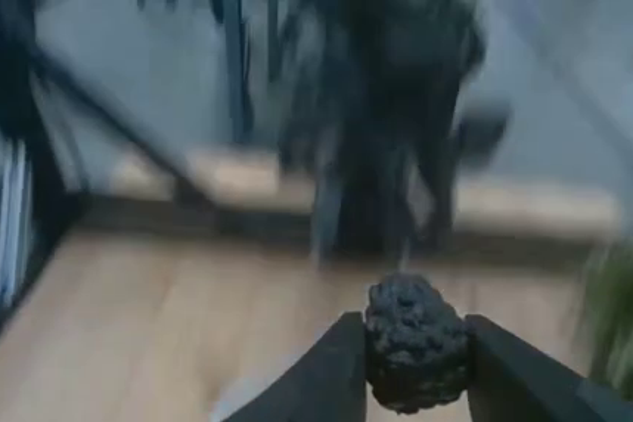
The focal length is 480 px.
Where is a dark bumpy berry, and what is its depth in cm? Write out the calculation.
Position in the image: (415, 326)
Endpoints: (415, 274), (419, 408)
Size in the image = sqrt((419 - 415)^2 + (408 - 274)^2) = 134 px
Physical size ≈ 2.8 cm
Depth = focal length * physical size / size in the image = 480 * 2.8 / 134 = 10.0 cm
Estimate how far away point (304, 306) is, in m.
0.517
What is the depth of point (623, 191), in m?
2.283
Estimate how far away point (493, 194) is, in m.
0.688
